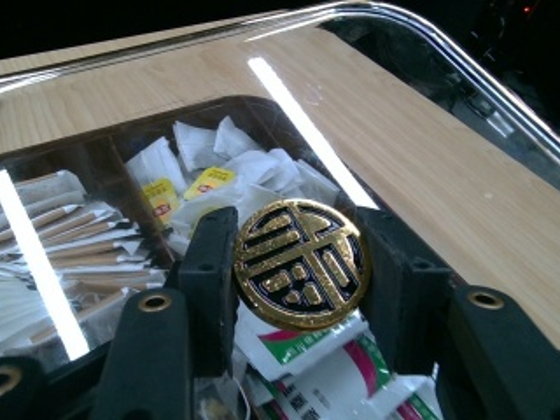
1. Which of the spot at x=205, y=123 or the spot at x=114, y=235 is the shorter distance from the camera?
The spot at x=114, y=235
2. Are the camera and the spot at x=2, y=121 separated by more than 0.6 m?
No
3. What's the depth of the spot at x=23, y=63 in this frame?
0.392 m
